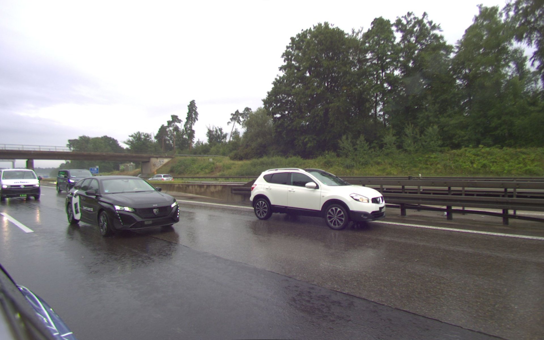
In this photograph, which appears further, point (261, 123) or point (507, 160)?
point (261, 123)

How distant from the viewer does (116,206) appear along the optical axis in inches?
266

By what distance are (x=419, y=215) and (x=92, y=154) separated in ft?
233

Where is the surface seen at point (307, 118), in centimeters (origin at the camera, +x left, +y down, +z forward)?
(-689, -857, 4906)

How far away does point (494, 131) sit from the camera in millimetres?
37034

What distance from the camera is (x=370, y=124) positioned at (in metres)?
48.9

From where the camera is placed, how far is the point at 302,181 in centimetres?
811

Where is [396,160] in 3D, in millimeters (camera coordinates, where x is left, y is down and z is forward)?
(-16090, -1089, 35444)

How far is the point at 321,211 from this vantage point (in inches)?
298

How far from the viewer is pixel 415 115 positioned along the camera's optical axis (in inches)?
1778

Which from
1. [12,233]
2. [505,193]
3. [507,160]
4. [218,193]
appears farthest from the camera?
[507,160]

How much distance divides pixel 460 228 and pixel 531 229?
62.5 inches

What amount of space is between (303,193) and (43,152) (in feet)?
225

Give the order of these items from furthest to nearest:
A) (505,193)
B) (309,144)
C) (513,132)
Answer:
(309,144) → (513,132) → (505,193)

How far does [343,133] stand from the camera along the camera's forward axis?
1973 inches

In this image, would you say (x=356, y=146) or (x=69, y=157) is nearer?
(x=356, y=146)

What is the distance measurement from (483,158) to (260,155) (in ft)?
137

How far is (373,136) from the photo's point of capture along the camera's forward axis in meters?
46.4

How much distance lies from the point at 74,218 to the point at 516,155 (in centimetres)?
3621

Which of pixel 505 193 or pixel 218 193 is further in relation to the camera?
pixel 218 193

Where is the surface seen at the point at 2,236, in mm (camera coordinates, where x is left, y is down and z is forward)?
(6508, 1602, 6924)

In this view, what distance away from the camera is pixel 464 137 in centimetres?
3781

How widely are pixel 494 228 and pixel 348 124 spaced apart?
142 ft
